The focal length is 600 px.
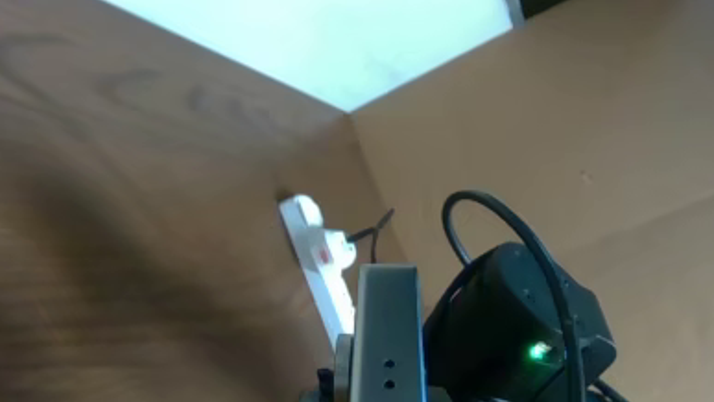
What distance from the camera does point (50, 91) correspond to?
1.602ft

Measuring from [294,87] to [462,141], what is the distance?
326 millimetres

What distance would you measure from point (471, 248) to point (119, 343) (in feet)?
2.463

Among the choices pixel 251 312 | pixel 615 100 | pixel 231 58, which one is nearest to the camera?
pixel 251 312

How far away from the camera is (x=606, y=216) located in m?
0.988

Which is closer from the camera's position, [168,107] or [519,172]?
[168,107]

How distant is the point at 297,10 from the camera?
770 millimetres

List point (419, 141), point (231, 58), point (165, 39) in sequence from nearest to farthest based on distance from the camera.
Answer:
point (165, 39) < point (231, 58) < point (419, 141)

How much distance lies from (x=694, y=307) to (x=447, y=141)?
50.5cm

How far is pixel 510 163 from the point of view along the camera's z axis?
106.3 cm

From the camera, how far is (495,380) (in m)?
0.257

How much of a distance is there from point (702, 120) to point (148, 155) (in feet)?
2.747

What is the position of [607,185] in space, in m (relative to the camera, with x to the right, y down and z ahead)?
(0.425, -0.027, 0.990)

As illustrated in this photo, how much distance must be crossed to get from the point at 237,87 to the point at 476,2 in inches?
16.05

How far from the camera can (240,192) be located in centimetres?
69.8

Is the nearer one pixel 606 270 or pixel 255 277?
pixel 255 277

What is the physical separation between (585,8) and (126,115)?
2.627 feet

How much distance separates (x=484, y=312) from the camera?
0.258 m

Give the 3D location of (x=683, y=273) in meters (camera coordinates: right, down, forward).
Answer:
(0.528, 0.118, 0.935)

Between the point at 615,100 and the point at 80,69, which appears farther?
the point at 615,100

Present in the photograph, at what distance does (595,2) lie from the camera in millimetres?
1011

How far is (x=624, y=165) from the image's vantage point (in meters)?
0.980

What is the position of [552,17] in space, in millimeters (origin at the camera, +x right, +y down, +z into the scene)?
(347, -325, 1042)
